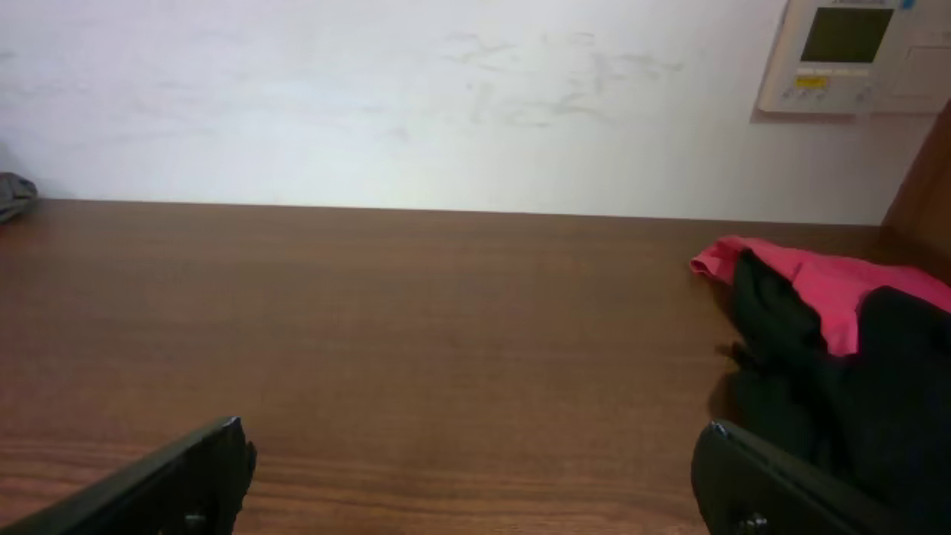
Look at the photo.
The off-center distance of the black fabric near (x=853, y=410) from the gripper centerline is 24 cm right.
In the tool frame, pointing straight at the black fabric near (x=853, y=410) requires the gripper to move down.
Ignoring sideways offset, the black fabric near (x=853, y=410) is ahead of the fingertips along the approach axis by 16 cm.
